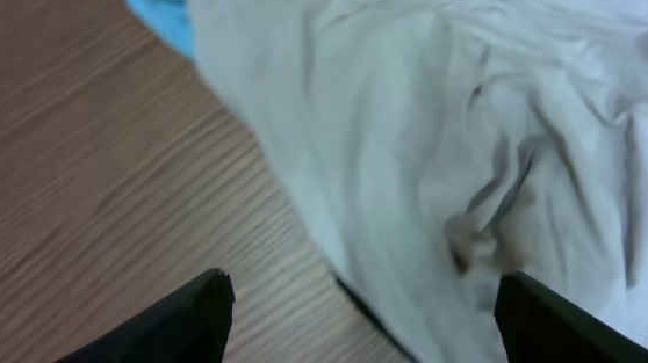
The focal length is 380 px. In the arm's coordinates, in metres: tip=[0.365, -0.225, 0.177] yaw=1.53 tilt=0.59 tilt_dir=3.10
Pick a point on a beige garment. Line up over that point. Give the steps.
Beige garment: at (487, 109)
Spot straight below the gripper: (365, 247)
Error right in the picture ≈ 0.067 m
Error up in the picture ≈ 0.077 m
Picture right, in the arm's axes = (cos(yaw), sin(yaw)) = (cos(1.53), sin(1.53)) = (0.041, 0.999)
Picture up, in the arm's axes = (-sin(yaw), cos(yaw)) = (-0.999, 0.041)
Move = error right × picture right + error up × picture up = 0.067 × (0.041, 0.999) + 0.077 × (-0.999, 0.041) = (-0.074, 0.070) m
New position = tip + move = (0.365, -0.225) + (-0.074, 0.070) = (0.291, -0.155) m
Distance to move = √((-0.074)² + 0.070²) = 0.102 m
Lined up before the move (within 0.02 m)? 0.102 ≥ 0.02, so no
